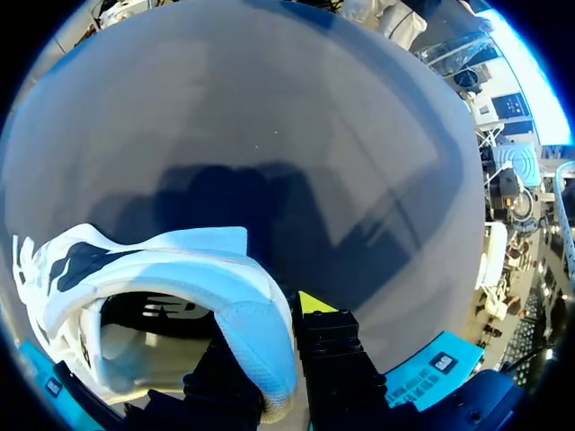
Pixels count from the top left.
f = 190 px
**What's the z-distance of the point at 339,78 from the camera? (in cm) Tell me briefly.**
I'd say 17.0 centimetres.

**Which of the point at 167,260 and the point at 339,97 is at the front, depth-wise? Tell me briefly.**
The point at 167,260 is closer.

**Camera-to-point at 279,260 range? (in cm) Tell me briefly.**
Around 16.0 centimetres.

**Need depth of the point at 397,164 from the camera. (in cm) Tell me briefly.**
Looks like 19.6 centimetres.

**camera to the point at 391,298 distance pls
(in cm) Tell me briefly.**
Its depth is about 20.3 centimetres.

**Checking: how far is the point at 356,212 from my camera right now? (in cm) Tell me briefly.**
Around 18.0 centimetres.

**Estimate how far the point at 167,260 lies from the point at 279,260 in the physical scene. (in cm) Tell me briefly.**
Approximately 10.2 centimetres.

